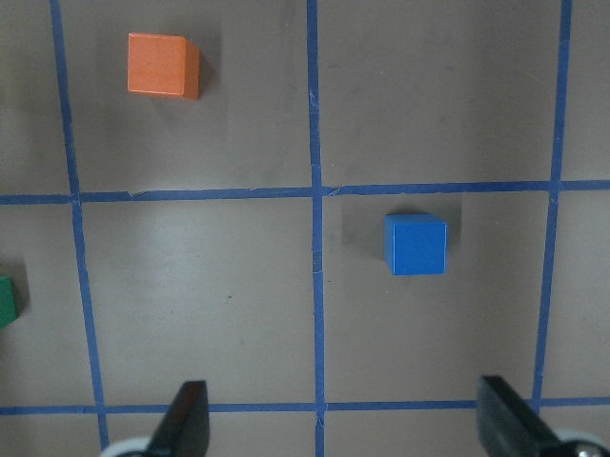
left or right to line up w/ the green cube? Compared with the jaws, the green cube is off to the left.
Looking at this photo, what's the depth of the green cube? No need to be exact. The distance between the lens and the green cube is 0.46 metres.
